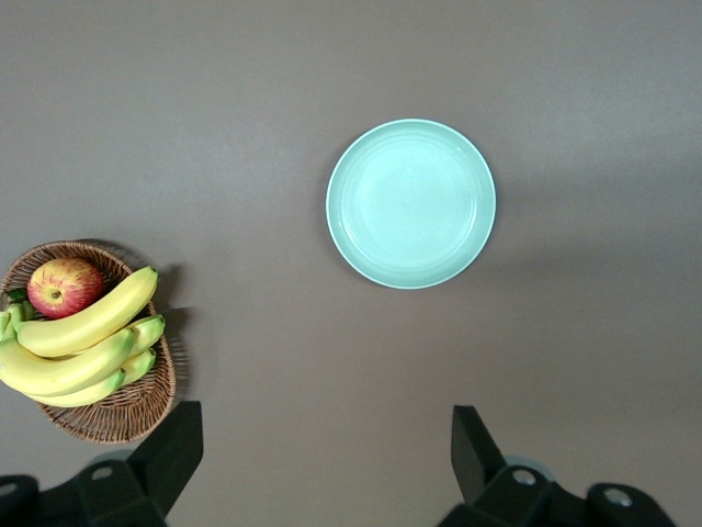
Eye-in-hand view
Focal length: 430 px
Relative to the camera, point (533, 190) sits at a depth of fifty-two centimetres.
The actual distance between point (262, 179) and point (512, 56) is close to thirty-three centimetres.
The vector from point (347, 102) to point (570, 355) has a length of forty-three centimetres.
The photo places point (262, 179) at a depth of fifty-three centimetres.
The range from the camera to point (347, 102) is fifty centimetres.
The range from the camera to point (512, 56) is forty-nine centimetres.
The range from the camera to point (70, 495) is ten centimetres.
